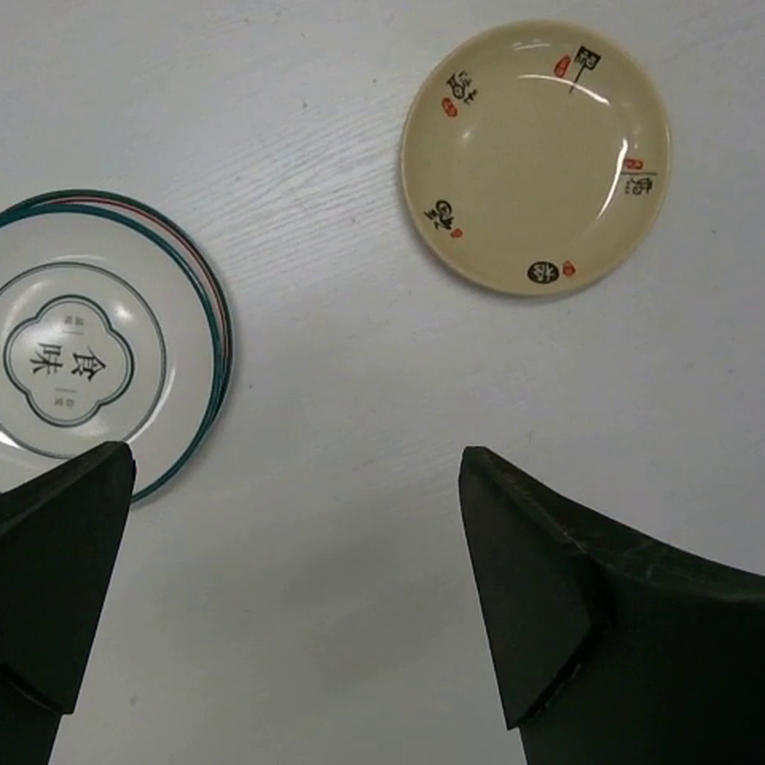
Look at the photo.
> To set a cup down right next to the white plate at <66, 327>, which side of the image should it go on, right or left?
left
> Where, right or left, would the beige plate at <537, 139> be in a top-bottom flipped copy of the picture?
right
